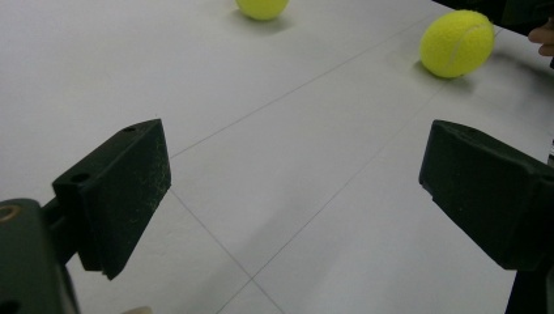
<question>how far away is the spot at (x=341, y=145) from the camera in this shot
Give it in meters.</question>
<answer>Estimated at 0.219 m.</answer>
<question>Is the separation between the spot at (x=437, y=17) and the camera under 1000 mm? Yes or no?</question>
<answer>yes</answer>
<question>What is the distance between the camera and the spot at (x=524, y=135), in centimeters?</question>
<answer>About 27.0 cm.</answer>
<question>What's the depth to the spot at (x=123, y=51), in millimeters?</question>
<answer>Roughly 250 mm.</answer>
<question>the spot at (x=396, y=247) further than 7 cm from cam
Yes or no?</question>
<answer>yes</answer>
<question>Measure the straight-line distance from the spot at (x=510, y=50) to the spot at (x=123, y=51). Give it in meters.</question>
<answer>Looks like 0.508 m.</answer>
